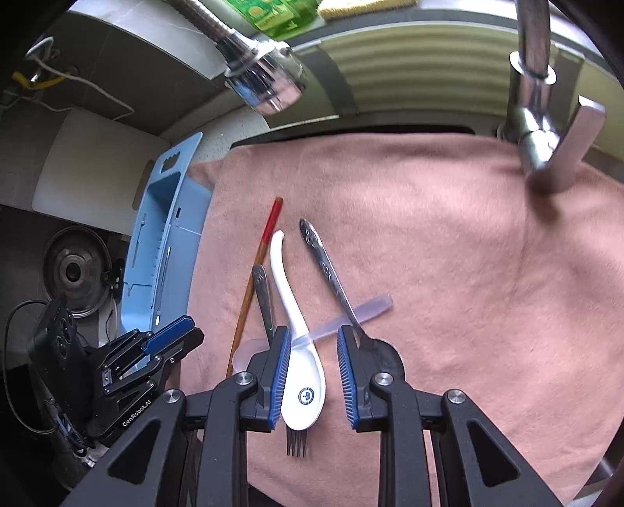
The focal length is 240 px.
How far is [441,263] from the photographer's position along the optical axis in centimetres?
14.8

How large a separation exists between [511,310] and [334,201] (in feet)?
0.531

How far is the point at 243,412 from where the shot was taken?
6.4 cm

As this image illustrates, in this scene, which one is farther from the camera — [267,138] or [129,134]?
[129,134]

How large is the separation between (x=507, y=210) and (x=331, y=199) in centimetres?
14.4

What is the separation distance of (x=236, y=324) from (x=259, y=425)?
0.614 ft

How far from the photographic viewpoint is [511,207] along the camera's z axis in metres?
0.123

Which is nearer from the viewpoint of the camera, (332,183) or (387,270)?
(387,270)

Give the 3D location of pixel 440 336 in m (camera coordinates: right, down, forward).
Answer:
(0.085, 0.044, 0.141)

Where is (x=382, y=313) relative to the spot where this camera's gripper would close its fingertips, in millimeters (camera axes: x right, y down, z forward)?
(47, -6, 36)

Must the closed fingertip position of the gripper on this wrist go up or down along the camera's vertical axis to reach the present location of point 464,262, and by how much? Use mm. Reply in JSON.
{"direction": "up", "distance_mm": 42}

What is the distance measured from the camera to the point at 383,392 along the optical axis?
0.069m

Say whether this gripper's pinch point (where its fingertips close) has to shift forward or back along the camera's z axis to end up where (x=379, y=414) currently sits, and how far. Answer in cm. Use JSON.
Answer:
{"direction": "back", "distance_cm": 6.7}

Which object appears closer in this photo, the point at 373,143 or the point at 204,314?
the point at 373,143

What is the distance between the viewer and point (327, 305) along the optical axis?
188 millimetres

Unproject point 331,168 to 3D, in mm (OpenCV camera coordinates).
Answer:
(16, -95, 209)

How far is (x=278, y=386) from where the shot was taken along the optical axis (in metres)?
0.080

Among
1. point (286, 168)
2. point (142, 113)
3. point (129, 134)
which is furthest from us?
point (129, 134)

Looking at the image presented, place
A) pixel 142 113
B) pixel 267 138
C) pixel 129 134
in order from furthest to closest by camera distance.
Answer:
pixel 129 134, pixel 142 113, pixel 267 138

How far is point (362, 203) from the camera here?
7.28 inches

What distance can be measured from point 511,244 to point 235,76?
217 millimetres

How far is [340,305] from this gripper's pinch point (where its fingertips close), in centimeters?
5.7

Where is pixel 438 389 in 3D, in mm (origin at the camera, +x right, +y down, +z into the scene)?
(85, 82, 135)

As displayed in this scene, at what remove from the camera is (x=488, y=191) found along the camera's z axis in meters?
0.134

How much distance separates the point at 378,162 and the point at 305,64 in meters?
0.135

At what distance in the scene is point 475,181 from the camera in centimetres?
14.1
